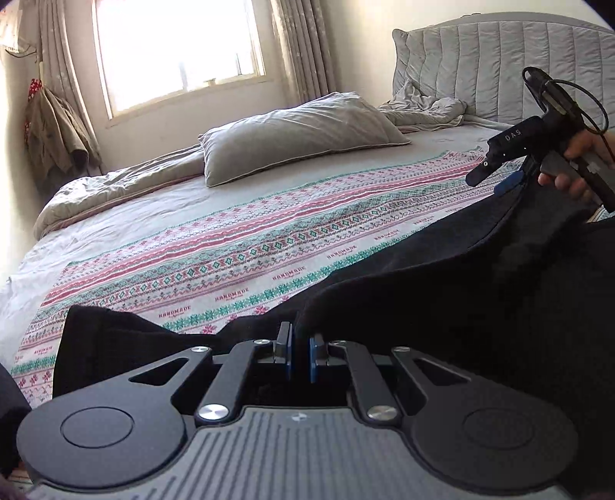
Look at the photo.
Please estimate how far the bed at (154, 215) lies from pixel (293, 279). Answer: 476 mm
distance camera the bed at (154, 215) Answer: 624 mm
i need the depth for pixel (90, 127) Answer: 1523 mm
